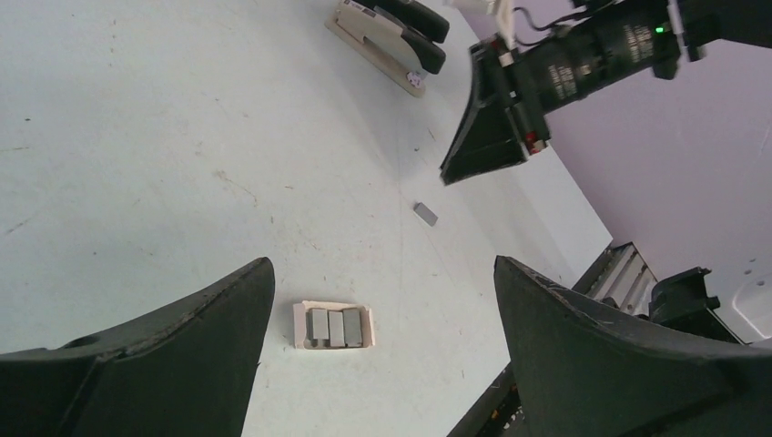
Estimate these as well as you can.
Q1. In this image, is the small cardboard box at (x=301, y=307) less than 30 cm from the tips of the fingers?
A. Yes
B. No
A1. A

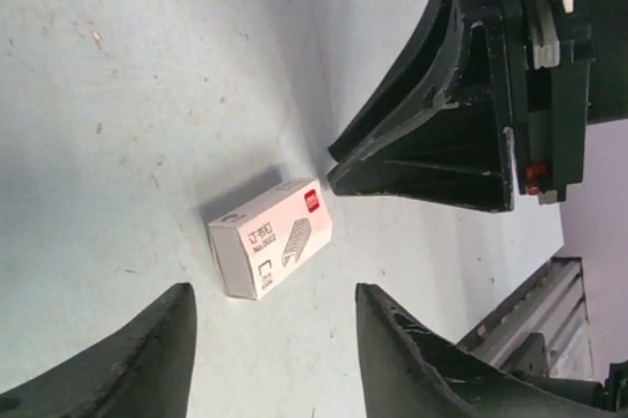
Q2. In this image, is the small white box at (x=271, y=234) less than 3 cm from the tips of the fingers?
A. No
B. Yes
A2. A

